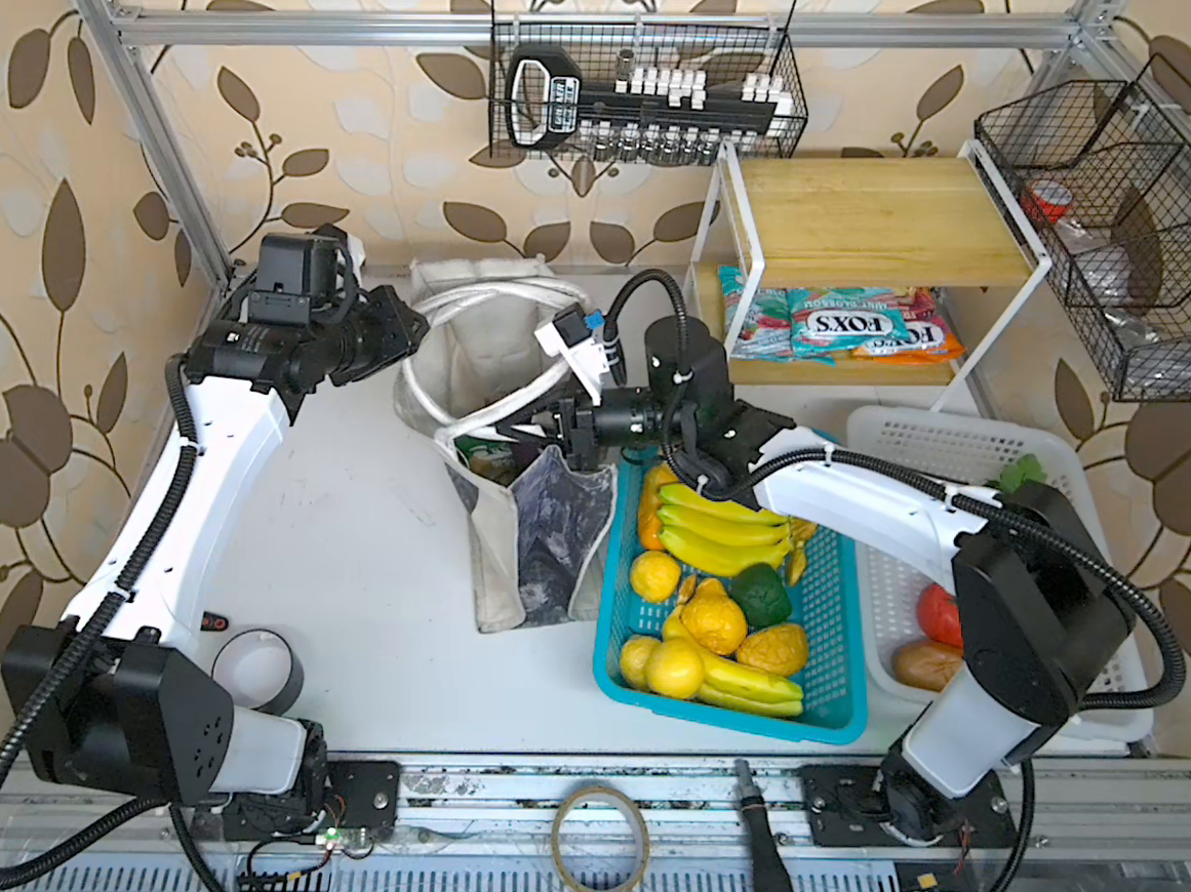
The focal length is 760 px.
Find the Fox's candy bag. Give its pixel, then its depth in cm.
(825, 325), 88.5 cm
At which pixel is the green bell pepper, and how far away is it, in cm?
(760, 589), 83.3 cm
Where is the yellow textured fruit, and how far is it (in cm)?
(708, 610), 82.1 cm
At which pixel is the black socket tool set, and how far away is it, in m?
(631, 112), 0.867 m
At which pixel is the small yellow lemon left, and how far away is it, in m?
(654, 574), 0.856 m
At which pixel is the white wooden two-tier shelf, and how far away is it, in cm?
(858, 223), 81.1 cm
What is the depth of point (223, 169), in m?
1.117
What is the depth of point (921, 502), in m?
0.517
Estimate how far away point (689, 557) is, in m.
0.873
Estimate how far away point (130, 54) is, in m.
0.954
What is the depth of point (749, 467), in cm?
61.9
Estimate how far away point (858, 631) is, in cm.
76.8
